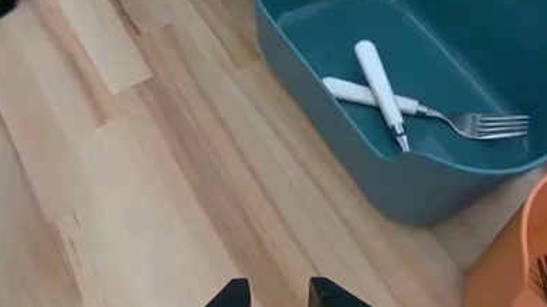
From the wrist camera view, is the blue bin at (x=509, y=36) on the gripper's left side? no
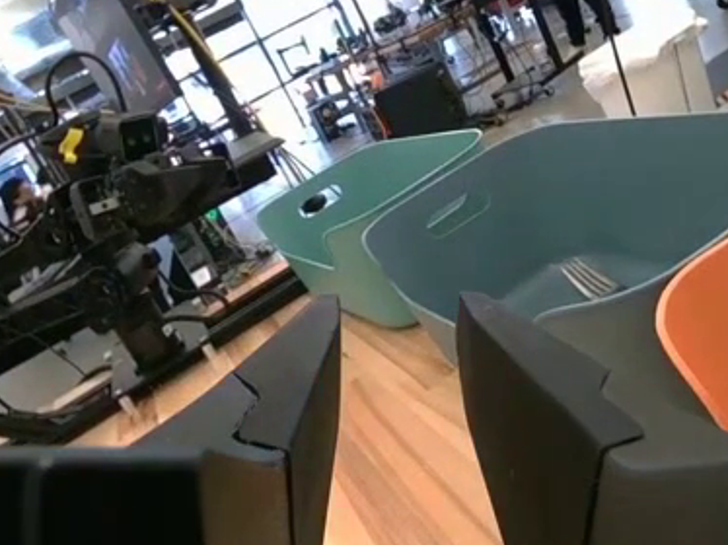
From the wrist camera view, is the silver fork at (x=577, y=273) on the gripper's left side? no
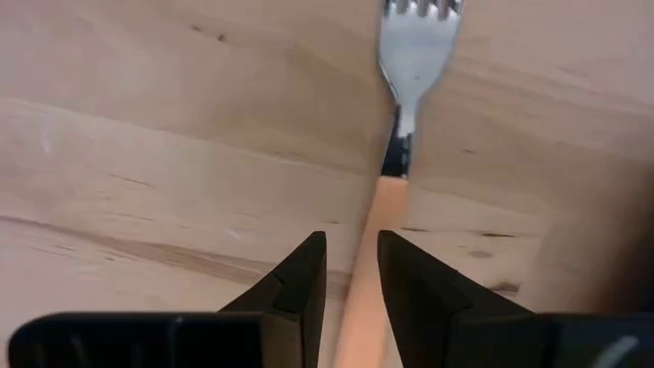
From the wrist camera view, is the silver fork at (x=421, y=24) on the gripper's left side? no
